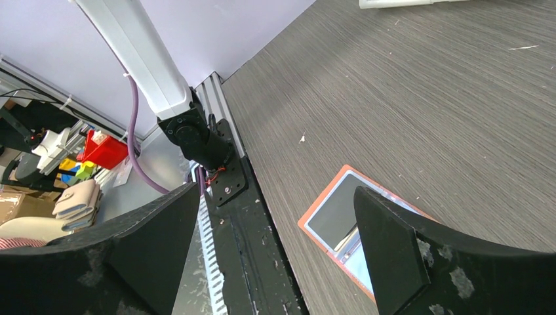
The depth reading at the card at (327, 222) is 34.9 cm.
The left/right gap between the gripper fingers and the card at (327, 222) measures 6.2 cm to the right.
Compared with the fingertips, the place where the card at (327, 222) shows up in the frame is lower.
